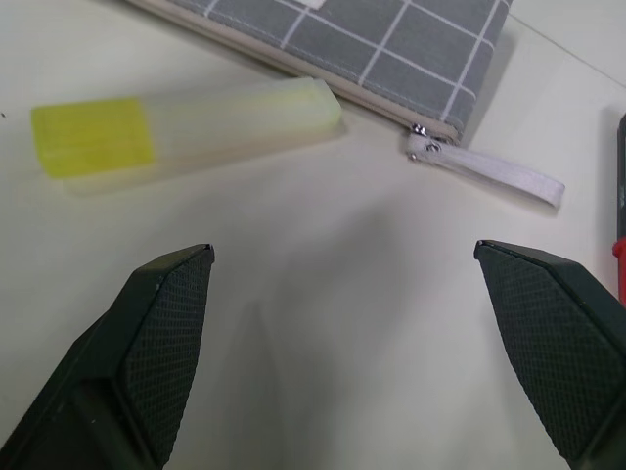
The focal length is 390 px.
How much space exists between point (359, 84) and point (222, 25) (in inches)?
2.53

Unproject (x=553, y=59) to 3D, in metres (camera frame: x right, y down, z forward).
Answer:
(0.158, -0.113, 0.245)

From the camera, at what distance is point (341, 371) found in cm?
11.8

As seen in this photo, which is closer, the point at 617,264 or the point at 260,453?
the point at 260,453

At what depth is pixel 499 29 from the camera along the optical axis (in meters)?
0.200

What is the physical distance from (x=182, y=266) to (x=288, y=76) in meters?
0.123

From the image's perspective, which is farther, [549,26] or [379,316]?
[549,26]

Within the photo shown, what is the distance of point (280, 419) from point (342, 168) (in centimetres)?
9.6

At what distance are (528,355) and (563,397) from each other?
0.011m

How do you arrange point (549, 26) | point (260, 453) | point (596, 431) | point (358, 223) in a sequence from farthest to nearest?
point (549, 26) → point (358, 223) → point (260, 453) → point (596, 431)

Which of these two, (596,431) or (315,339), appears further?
(315,339)

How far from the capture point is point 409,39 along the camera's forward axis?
18.2 centimetres

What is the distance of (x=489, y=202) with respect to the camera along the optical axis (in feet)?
0.542

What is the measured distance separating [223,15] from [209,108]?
52 millimetres

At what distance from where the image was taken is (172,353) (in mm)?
72

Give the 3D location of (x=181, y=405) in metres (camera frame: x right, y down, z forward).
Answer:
(-0.025, 0.034, 0.075)

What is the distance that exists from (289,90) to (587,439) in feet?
0.464

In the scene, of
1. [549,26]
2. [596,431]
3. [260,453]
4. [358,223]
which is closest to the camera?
[596,431]

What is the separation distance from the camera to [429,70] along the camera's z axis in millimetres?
176

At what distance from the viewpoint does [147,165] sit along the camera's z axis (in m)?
0.140

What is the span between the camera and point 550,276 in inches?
2.82

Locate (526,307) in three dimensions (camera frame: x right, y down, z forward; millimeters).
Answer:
(45, 15, 78)

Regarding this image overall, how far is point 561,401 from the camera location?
0.224 feet
